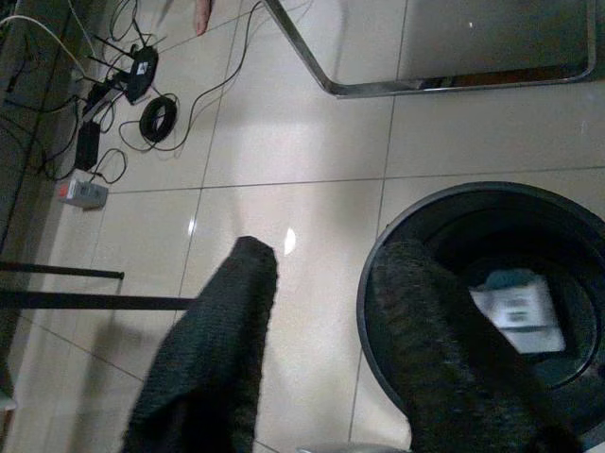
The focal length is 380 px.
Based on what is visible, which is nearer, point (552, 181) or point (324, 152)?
point (552, 181)

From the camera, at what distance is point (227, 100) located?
1086mm

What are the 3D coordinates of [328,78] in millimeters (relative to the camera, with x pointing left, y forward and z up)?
(-60, 873, 331)

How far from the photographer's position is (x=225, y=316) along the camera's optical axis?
2.58 inches

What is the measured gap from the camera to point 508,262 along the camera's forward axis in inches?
22.66

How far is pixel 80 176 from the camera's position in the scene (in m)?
1.517

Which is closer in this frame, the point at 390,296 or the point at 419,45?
the point at 390,296

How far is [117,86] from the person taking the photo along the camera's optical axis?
1431 millimetres

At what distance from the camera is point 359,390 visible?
26.10 inches

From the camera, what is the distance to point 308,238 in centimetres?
81.3

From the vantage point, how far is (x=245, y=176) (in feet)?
3.185

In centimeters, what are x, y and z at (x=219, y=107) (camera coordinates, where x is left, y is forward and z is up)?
(23.9, 110.0, 33.5)

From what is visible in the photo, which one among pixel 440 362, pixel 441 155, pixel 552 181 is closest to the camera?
pixel 440 362

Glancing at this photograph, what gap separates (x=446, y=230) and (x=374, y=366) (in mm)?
207

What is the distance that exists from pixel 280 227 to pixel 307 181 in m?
0.121

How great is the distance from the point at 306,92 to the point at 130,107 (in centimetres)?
84.8

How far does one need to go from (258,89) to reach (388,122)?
41.4cm

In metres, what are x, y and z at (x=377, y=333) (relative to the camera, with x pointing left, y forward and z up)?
(-0.086, 0.437, -0.127)

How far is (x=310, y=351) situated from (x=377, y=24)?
708mm

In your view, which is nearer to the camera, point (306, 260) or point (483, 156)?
point (483, 156)

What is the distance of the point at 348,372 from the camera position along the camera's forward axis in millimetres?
683

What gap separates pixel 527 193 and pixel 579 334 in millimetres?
273

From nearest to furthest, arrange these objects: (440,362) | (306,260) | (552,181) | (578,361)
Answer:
(440,362) → (578,361) → (552,181) → (306,260)
